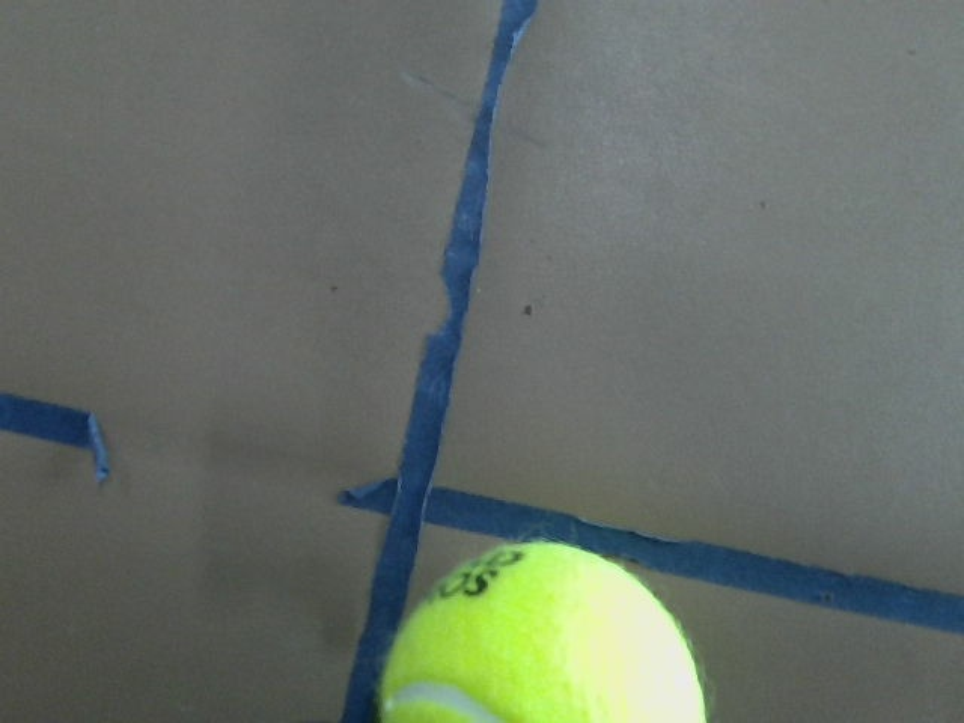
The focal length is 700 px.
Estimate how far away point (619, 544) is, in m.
0.19
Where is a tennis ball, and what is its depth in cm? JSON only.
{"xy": [539, 633], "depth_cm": 13.0}
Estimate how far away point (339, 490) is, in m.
0.19
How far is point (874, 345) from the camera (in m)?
0.20
